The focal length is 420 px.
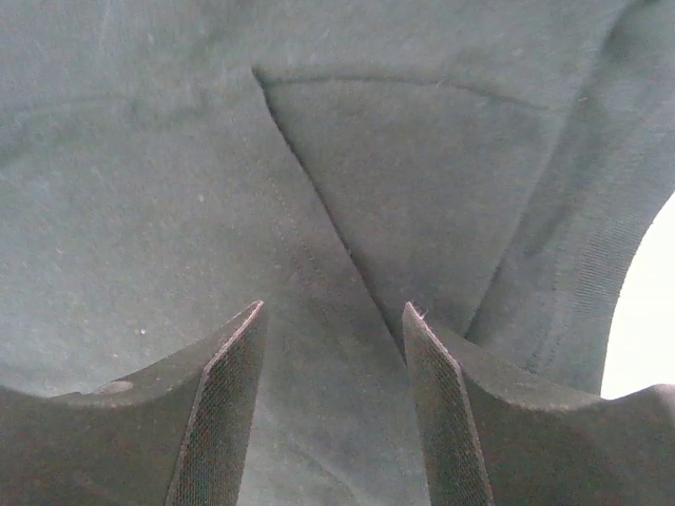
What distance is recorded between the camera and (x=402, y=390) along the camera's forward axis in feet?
0.56

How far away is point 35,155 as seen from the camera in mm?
180

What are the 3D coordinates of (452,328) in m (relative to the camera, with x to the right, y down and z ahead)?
(0.045, 0.027, 0.161)

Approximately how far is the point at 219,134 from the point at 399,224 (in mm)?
79

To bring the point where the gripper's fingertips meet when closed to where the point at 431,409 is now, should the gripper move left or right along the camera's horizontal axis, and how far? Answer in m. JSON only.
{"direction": "right", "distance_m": 0.026}

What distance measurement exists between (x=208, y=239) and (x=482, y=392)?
0.434 ft

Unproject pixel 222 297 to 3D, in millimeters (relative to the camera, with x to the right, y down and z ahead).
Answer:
(-50, 17, 177)

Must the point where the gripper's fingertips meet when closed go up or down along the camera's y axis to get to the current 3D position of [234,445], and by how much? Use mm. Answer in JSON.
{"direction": "down", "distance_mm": 30}

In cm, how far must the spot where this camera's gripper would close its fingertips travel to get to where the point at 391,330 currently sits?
3.1

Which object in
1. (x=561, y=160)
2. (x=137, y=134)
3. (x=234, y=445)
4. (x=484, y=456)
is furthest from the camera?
(x=137, y=134)

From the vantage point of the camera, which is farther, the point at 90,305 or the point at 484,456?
the point at 90,305

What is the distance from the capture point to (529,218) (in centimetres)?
14.8

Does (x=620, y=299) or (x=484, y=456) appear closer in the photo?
(x=484, y=456)

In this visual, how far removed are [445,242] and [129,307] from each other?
0.14 meters

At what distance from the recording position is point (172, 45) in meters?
0.16

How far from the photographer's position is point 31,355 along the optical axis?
20.3 cm

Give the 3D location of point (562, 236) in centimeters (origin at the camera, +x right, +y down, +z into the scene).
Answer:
(8.1, -0.8, 14.8)

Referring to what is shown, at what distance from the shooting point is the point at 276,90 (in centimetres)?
15.4

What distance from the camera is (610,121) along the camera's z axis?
137 mm

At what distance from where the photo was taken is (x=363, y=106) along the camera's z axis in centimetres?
15.1

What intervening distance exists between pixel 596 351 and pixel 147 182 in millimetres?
190

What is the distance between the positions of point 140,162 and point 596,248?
180mm

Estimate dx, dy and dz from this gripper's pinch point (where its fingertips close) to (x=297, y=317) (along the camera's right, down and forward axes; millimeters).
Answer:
(-15, 6, 25)

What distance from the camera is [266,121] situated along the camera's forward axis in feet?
0.52

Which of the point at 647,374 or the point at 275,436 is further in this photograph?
the point at 275,436

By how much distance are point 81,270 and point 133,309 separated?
0.099 ft

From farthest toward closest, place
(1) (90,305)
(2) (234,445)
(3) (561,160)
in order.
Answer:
(1) (90,305), (3) (561,160), (2) (234,445)
